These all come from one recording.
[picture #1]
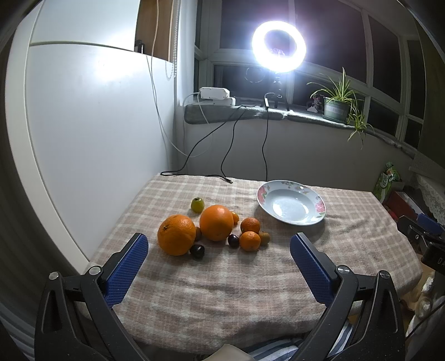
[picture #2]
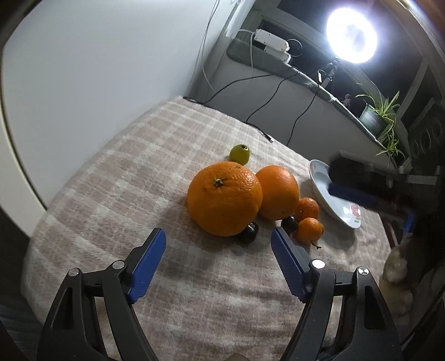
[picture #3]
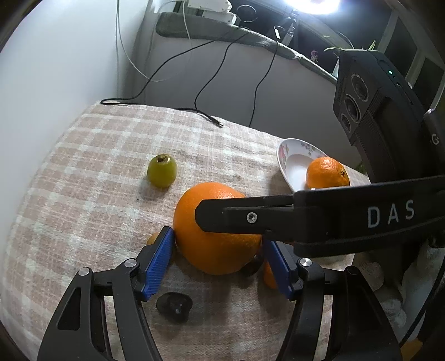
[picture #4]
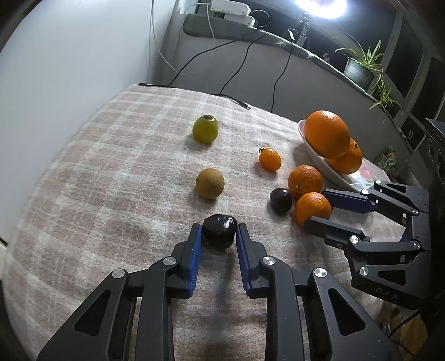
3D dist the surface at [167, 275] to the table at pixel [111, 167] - 12.4 cm
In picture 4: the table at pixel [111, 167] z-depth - 14.3 cm
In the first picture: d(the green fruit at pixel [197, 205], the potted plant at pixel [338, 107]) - 80.2 cm
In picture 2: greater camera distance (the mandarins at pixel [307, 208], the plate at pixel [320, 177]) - the plate
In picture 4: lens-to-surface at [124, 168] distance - 14.6 cm
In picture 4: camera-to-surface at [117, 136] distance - 17.2 cm
